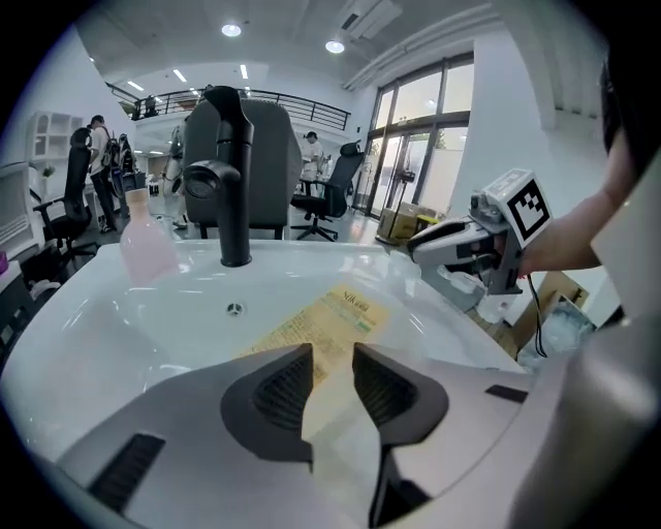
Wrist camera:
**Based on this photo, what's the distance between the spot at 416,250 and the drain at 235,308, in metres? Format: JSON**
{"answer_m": 0.23}

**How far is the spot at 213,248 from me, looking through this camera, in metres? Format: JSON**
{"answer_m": 0.21}

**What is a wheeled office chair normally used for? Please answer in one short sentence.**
It is normally used for sitting at a desk while working.

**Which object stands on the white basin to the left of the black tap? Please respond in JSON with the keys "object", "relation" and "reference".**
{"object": "pink bottle", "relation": "to the left of", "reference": "black tap"}

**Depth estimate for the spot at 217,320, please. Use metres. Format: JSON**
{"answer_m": 0.13}

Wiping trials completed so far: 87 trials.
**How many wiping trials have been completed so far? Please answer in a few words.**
87 trials.

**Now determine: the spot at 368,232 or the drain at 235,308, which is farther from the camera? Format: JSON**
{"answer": "spot at 368,232"}

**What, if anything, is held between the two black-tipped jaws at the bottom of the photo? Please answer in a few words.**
Nothing; the jaws appear empty.

